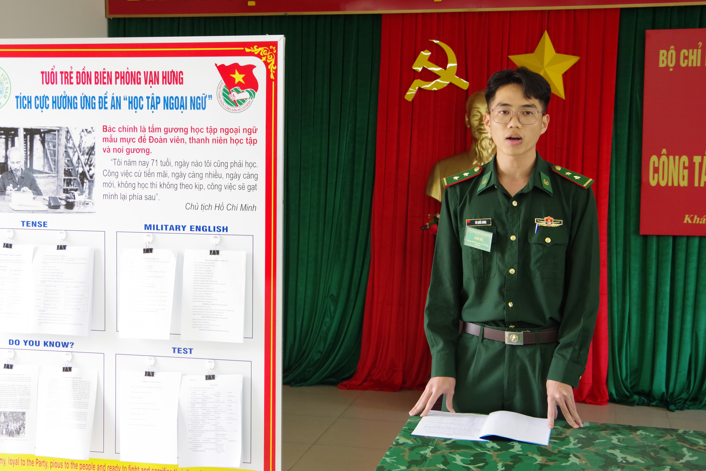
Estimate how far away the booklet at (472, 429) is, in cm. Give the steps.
Edge pixels: (420, 420), (550, 429)
Real size ≈ 36.6 cm
Size in the image = √((550 − 420)² + (429 − 420)²) = 130 px
Focal length ≈ 1170 px
Depth = focal length × real size / size in the image = 1170 × 36.6 / 130 = 329.4 cm
